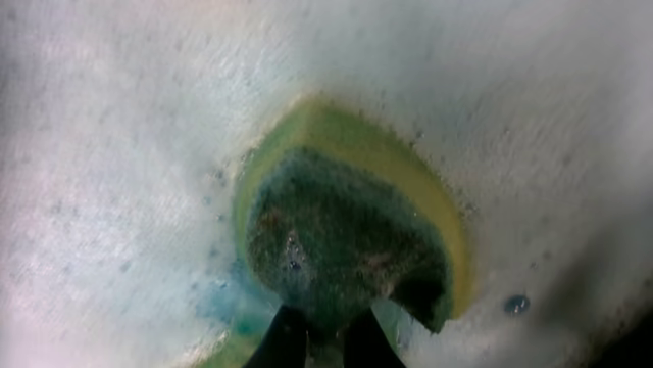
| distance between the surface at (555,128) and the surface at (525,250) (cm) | 3.4 |
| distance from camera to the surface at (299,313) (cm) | 7.6 |
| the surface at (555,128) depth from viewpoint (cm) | 7.5 |
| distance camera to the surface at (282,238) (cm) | 7.8 |
